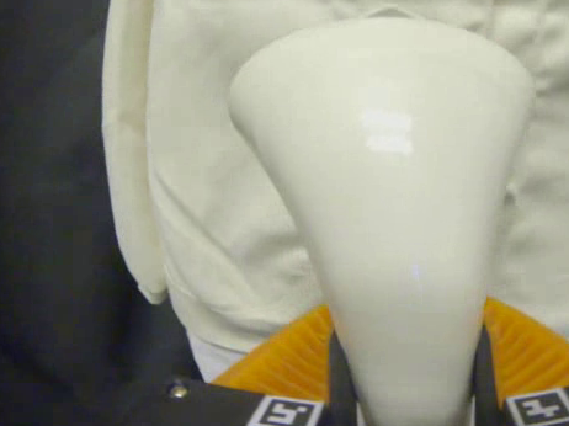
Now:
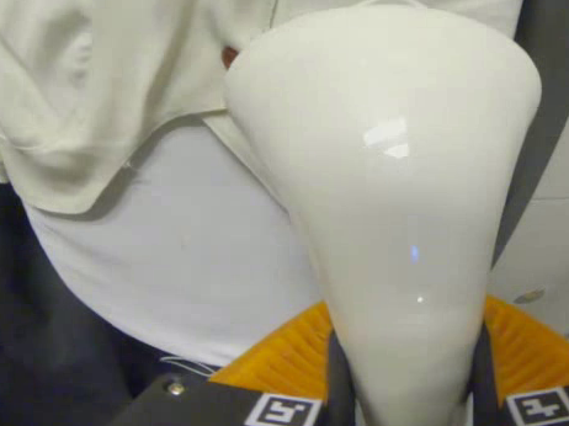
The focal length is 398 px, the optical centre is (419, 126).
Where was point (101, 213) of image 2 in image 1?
hidden
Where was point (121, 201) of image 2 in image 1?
hidden
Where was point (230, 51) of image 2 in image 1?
hidden
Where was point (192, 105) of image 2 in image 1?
hidden
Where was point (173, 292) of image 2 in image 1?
hidden
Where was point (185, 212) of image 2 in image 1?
hidden
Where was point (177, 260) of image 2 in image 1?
hidden
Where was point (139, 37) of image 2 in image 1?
hidden
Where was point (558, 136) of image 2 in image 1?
out of view
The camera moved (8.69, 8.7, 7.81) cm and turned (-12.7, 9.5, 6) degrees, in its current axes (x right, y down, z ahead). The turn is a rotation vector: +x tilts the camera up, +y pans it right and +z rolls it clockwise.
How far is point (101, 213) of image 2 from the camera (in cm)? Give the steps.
In image 1: hidden, so can't triangulate
Estimated depth ≈ 19.6 cm
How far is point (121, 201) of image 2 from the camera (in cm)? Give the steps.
In image 1: hidden, so can't triangulate
Estimated depth ≈ 19.5 cm
